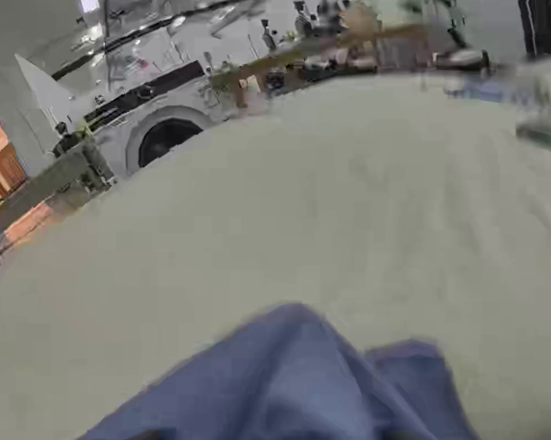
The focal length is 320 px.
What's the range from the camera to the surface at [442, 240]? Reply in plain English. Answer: About 9.2 in.
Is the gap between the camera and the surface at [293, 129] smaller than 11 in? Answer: no
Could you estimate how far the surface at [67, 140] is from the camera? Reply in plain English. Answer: Its depth is about 90.5 in.
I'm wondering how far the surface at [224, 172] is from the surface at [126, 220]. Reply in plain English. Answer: Roughly 7.8 in in a straight line.
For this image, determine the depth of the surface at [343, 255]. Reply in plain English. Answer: Maybe 10.0 in.
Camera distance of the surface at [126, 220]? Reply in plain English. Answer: I'd estimate 21.3 in.
